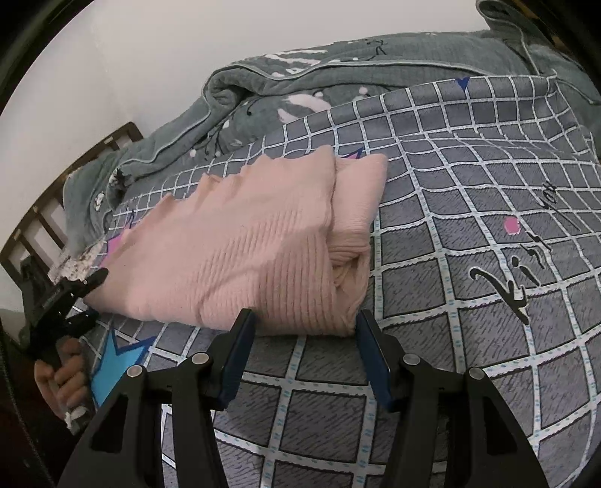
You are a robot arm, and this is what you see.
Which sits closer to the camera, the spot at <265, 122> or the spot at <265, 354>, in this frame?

spot at <265, 354>

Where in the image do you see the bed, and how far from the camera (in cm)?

<470, 263>, 11.3 cm

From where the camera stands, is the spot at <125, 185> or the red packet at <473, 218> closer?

not in frame

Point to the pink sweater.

<240, 259>

